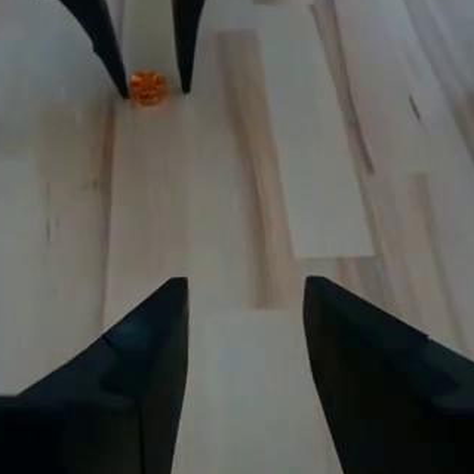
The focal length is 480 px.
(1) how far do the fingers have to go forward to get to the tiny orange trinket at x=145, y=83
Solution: 0.207 metres
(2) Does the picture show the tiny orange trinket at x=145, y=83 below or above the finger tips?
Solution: above
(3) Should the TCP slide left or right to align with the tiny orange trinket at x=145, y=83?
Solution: left
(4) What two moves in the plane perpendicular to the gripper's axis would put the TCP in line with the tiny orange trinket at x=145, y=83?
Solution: left by 0.044 metres and up by 0.027 metres
